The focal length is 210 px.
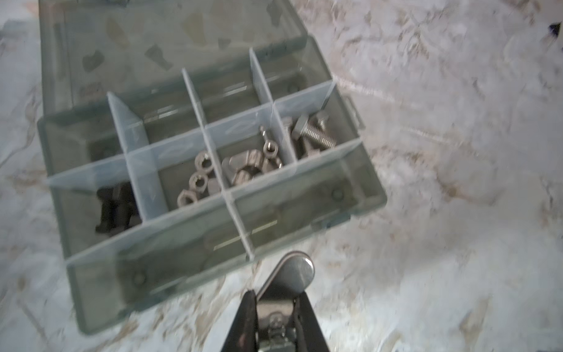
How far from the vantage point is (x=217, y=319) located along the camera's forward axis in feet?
0.703

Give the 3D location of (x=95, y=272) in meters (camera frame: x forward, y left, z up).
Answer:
(0.194, 0.181, -0.088)

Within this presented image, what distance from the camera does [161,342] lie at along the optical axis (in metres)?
0.206

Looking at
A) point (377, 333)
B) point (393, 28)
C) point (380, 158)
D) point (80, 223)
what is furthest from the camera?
point (393, 28)

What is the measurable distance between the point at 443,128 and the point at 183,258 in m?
0.361

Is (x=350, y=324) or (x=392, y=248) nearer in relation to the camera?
(x=350, y=324)

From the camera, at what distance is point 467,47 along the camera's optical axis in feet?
1.029

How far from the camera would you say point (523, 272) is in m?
0.250

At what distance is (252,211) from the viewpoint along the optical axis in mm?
239

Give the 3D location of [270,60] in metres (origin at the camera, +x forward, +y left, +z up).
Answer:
(0.250, 0.013, 0.127)

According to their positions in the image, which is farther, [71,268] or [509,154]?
[509,154]

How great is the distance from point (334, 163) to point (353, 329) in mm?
176

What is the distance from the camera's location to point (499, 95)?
30.0 cm

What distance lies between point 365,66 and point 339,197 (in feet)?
0.587

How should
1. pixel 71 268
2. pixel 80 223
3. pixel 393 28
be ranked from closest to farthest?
pixel 71 268 < pixel 80 223 < pixel 393 28

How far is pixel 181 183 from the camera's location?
9.42 inches

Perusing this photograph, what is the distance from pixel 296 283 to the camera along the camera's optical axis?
0.088 metres

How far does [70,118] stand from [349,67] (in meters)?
0.331

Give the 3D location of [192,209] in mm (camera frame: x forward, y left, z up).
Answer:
(188, 82, -29)

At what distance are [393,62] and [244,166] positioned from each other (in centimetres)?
25.1

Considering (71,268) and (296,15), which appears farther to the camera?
(296,15)

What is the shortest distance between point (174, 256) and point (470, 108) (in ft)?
1.381

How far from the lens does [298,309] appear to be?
0.079 m
